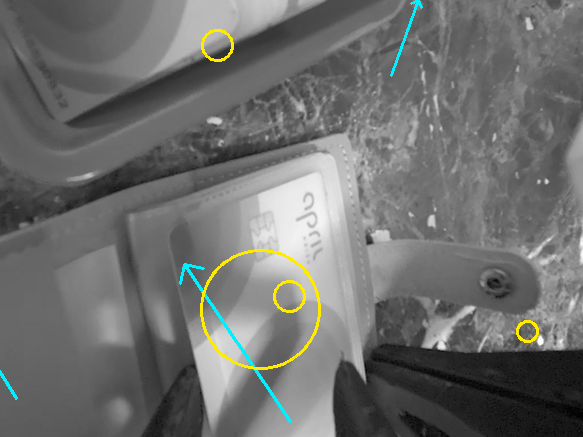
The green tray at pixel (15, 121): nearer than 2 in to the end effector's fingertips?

no

